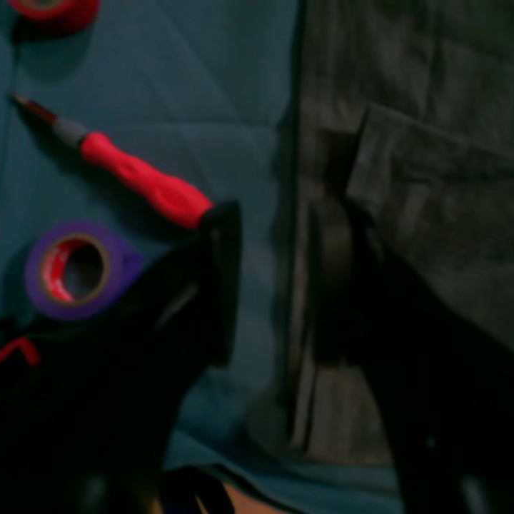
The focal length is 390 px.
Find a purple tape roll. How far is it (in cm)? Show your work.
Pixel: (76, 234)
Opposite edges: (37, 309), (114, 233)
Size in pixels = √((114 − 37)² + (309 − 233)²) = 108 px
Physical size ≈ 5.1 cm
Depth = focal length × physical size / size in pixels = 390 × 5.1 / 108 = 18.4 cm
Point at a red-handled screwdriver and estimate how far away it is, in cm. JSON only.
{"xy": [174, 197], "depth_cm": 19.3}
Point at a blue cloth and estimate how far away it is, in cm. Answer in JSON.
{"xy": [174, 77], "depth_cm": 21.7}
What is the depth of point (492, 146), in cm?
18.8
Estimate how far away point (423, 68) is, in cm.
19.8
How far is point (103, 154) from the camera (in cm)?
20.3
